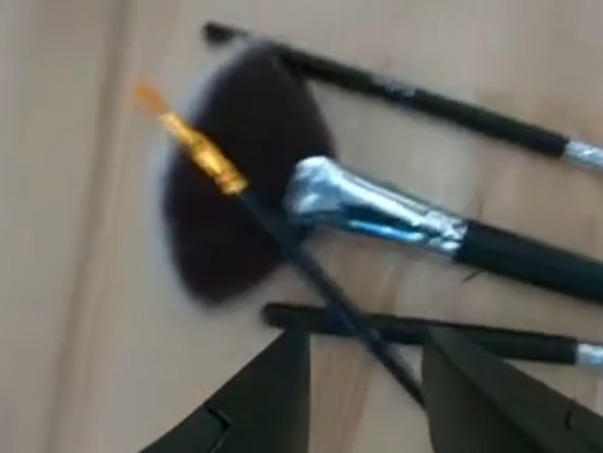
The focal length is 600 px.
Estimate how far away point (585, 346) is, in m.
0.158
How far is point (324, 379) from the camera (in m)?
0.159
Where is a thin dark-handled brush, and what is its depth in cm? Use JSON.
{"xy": [539, 139], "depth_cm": 16.3}
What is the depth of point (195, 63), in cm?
16.5
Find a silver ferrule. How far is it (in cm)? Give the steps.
Position in the image: (337, 200)
Opposite edges: (290, 186), (465, 222)
Size in the image = sqrt((465 - 290)**2 + (222 - 186)**2) = 179 px
True size ~ 4.7 cm
Depth = focal length * true size / size in the image = 600 * 4.7 / 179 = 15.8 cm
